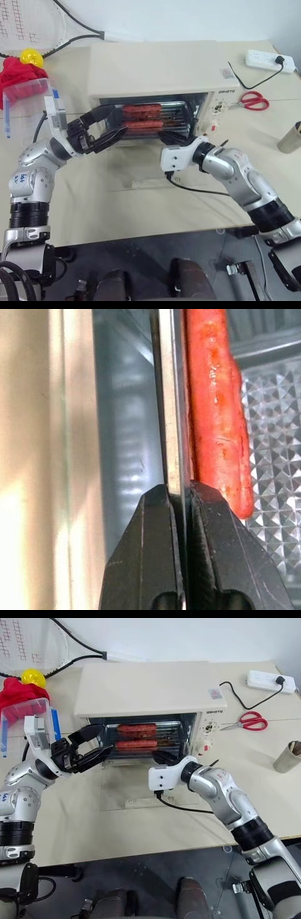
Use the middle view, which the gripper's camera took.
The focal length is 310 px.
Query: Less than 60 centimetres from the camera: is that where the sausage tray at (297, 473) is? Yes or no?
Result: Yes.
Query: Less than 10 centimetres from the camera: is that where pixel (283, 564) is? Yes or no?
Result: No.
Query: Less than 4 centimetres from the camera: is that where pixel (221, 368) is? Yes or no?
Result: No.
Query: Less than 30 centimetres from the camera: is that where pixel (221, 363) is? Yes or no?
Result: Yes.
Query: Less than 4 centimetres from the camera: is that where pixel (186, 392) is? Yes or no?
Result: No.
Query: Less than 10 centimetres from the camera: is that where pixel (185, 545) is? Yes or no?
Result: Yes.
